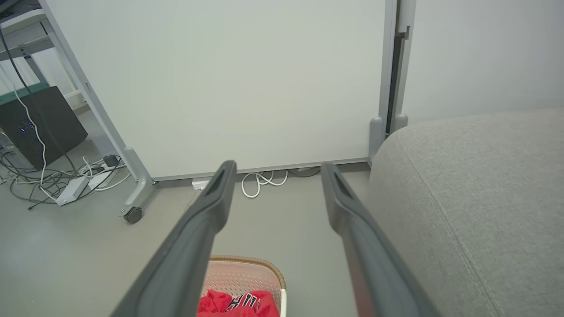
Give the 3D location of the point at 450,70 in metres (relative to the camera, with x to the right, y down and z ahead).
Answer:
(0.502, -0.255, 0.615)

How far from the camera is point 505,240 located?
20.7 cm

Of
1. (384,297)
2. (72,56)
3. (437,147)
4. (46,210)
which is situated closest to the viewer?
(384,297)

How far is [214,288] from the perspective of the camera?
0.523m

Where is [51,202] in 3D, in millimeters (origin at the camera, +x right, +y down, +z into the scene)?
(-1190, 236, 1061)

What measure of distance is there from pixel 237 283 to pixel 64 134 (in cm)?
200.8

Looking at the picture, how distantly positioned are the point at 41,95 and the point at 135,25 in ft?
4.970

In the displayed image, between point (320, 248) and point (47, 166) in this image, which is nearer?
point (320, 248)

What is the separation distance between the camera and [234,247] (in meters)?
0.673

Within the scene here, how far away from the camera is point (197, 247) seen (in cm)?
6.8

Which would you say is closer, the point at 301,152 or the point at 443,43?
the point at 443,43

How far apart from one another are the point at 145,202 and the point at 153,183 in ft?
0.443

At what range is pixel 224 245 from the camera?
68.7cm

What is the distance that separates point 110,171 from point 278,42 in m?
1.197

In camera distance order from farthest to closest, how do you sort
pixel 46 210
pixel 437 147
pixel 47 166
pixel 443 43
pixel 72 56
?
pixel 47 166 → pixel 46 210 → pixel 72 56 → pixel 443 43 → pixel 437 147

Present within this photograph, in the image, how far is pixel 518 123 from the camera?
0.350 meters

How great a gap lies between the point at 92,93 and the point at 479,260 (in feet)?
3.513

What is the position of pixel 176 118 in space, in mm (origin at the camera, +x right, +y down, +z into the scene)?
(-373, -138, 771)

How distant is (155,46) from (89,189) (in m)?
0.937

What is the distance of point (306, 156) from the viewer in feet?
2.712

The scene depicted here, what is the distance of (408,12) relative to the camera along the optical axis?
0.547 m

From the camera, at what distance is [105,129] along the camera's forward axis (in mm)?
857
